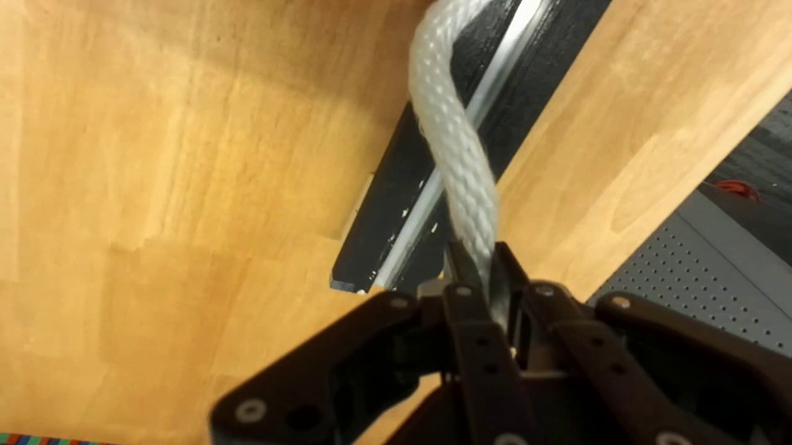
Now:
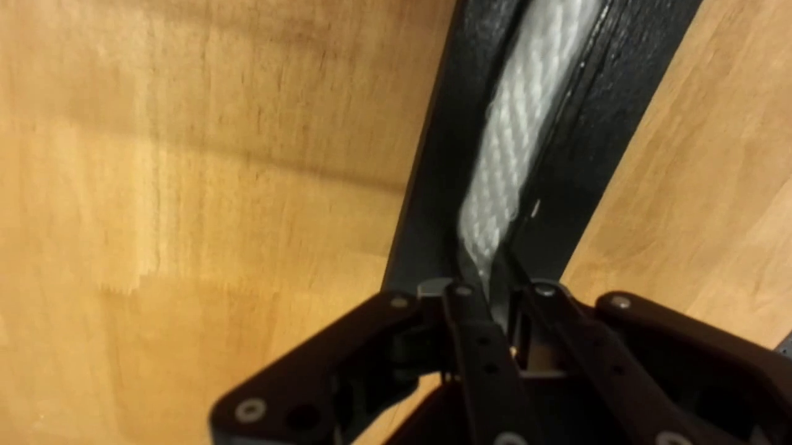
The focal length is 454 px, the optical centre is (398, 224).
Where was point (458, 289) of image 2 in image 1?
on the gripper
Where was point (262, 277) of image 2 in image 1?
[240, 246]
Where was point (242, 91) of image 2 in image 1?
[250, 124]
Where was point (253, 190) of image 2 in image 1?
[246, 188]
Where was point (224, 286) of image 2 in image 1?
[210, 250]
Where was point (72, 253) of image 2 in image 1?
[93, 217]
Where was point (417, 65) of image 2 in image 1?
[371, 124]
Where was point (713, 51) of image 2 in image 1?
[547, 139]
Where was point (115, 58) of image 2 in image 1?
[161, 91]
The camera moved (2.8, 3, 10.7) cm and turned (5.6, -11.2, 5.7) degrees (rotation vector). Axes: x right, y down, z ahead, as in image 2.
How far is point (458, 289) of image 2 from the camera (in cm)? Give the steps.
Same point in image 1: it moves with the camera, so can't triangulate
Depth: about 12.8 cm
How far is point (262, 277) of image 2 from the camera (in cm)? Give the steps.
Same point in image 1: (240, 246)
Lens distortion: small
Corrected for the turn = (240, 246) rotated by (-5.6, 11.2, -5.7) degrees = (338, 300)
Shift in x = 338 - 262 = 76 px
Pixels from centre = 338 - 398 = -60 px
Depth = (focal length * move right - pixels from centre * move ahead) / shift = (454 * 2.8 - (-60) * 10.7) / 76 = (1271.2 - (-642)) / 76 = 1913.2 / 76 = 25.2 cm
